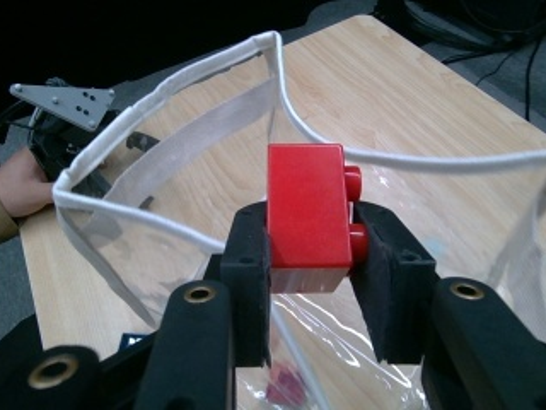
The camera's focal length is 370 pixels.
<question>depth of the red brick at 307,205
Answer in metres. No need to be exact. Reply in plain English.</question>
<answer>In camera coordinates, the red brick at 307,205 has a depth of 0.10 metres.</answer>
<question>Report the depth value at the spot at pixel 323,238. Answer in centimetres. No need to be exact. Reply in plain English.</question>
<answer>The depth of the spot at pixel 323,238 is 9 centimetres.</answer>
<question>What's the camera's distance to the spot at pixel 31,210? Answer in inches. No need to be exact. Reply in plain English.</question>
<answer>Along the camera's viewing axis, the spot at pixel 31,210 is 17 inches out.</answer>
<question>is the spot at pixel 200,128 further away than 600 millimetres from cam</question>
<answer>No.</answer>
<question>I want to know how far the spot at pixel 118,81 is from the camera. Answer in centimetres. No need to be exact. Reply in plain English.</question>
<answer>From the lens, the spot at pixel 118,81 is about 141 centimetres away.</answer>
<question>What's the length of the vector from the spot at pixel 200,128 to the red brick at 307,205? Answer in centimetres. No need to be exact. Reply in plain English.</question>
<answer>The direct distance between the spot at pixel 200,128 and the red brick at 307,205 works out to 20 centimetres.</answer>
